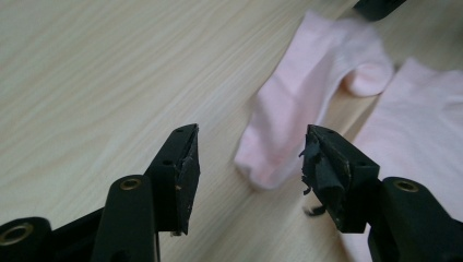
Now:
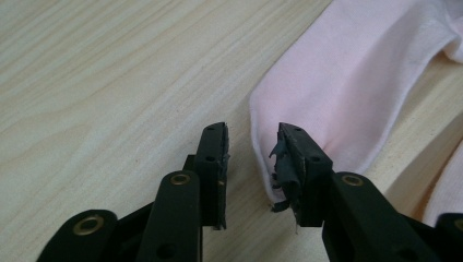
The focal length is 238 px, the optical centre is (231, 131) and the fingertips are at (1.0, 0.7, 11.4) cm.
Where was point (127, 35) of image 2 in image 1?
[133, 70]
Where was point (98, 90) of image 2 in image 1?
[115, 109]
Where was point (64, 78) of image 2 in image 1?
[88, 103]
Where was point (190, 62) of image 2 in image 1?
[180, 87]
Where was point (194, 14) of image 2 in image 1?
[181, 54]
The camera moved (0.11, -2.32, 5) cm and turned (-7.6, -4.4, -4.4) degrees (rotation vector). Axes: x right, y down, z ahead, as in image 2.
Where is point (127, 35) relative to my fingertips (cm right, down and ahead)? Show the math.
In image 1: (133, 70)
Lens distortion: small
Corrected for the turn = (133, 70) rotated by (7.6, 4.4, 4.4) degrees = (156, 30)
Parallax in x = 156 - 127 = 29 px
Pixels from centre = 156 - 231 = -75 px
Depth = (focal length * move right - pixels from centre * move ahead) / parallax = (238 * 0.11 - (-75) * 5) / 29 = (26.18 - (-375)) / 29 = 401.18 / 29 = 13.8 cm
Right of the camera = (x - centre x) * depth / focal length = (127 - 231) * 13.8 / 238 = -6.0 cm
Down from the camera = (y - centre y) * depth / focal length = (35 - 131) * 13.8 / 238 = -5.6 cm
Offset = (right, down, depth) - fingertips = (-6.0, -5.6, 13.8) - (1.0, 0.7, 11.4) = (-7.0, -6.3, 2.4) cm
If I closed now, would that point be between the fingertips? no
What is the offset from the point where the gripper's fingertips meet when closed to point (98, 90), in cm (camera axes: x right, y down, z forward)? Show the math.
In image 1: (115, 109)
Lens distortion: small
Corrected for the turn = (115, 109) rotated by (7.6, 4.4, 4.4) degrees = (138, 70)
Parallax in x = 138 - 98 = 40 px
Pixels from centre = 138 - 231 = -93 px
Depth = (focal length * move right - pixels from centre * move ahead) / parallax = (238 * 0.11 - (-93) * 5) / 40 = (26.18 - (-465)) / 40 = 491.18 / 40 = 12.3 cm
Right of the camera = (x - centre x) * depth / focal length = (98 - 231) * 12.3 / 238 = -6.9 cm
Down from the camera = (y - centre y) * depth / focal length = (90 - 131) * 12.3 / 238 = -2.1 cm
Offset = (right, down, depth) - fingertips = (-6.9, -2.1, 12.3) - (1.0, 0.7, 11.4) = (-7.9, -2.8, 0.9) cm
If I closed now, would that point be between the fingertips? no
